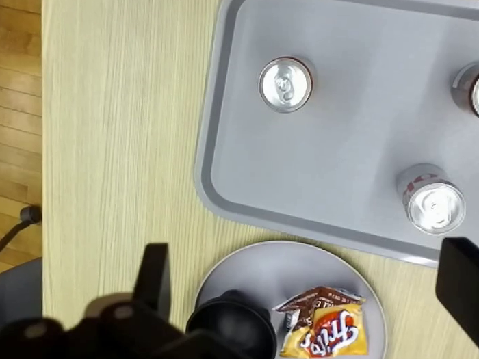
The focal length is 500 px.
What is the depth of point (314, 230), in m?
0.638
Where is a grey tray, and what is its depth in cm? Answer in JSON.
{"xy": [298, 169], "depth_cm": 63.4}
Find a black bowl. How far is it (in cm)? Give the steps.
Location: (228, 316)
Edges: (200, 305), (276, 342)
Size in the image = √((276 − 200)² + (342 − 305)²) = 85 px
Physical size ≈ 11.0 cm
Distance = focal length × physical size ÷ size in the image = 500 × 11.0 ÷ 85 = 64.7 cm
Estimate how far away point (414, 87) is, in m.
0.573
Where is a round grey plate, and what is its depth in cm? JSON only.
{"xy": [274, 269], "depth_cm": 67.8}
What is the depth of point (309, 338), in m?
0.661
